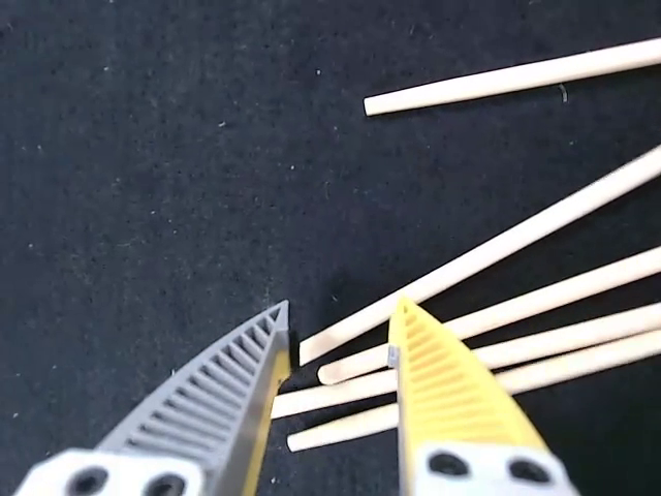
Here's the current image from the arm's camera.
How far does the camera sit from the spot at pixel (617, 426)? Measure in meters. Its depth is about 0.119 meters.
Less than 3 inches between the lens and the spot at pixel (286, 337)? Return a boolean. false
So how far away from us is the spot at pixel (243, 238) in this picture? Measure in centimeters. About 13.7 centimeters from the camera.
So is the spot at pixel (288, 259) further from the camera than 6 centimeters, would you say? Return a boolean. true
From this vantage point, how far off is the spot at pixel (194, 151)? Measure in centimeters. The depth is 14.0 centimeters.
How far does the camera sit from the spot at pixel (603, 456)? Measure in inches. Roughly 4.7 inches from the viewpoint.
